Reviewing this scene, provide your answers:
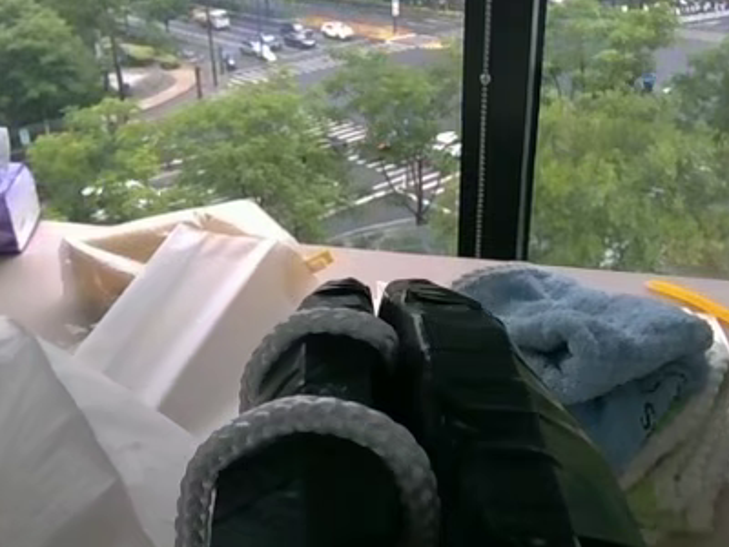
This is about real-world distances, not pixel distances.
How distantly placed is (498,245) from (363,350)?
80.9 cm

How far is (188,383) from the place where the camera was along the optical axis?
39.5 centimetres

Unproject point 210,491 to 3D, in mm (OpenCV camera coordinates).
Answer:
(-13, 18, 60)

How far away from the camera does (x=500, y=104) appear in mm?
777

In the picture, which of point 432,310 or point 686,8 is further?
point 686,8

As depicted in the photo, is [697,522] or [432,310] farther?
[697,522]

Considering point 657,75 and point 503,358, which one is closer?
point 503,358

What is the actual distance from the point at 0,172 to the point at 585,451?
66.3cm

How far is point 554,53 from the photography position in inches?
29.95

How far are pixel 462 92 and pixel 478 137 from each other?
0.05 metres

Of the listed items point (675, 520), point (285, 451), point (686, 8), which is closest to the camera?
point (285, 451)

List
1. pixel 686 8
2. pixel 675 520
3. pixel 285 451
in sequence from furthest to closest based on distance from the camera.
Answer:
pixel 686 8
pixel 675 520
pixel 285 451

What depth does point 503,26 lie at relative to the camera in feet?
2.39

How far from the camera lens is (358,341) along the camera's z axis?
7.4cm

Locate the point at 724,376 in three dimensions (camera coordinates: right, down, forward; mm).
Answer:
(161, 46, 342)

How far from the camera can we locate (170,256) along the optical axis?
46.6 centimetres

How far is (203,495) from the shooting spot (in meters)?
0.06

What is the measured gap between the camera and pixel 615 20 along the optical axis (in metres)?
0.74

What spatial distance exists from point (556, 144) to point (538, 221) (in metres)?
0.10

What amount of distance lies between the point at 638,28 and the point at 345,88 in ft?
1.05

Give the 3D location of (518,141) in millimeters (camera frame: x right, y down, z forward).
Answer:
(166, -143, 797)

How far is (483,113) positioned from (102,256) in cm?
46.5

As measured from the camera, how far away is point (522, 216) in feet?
2.77
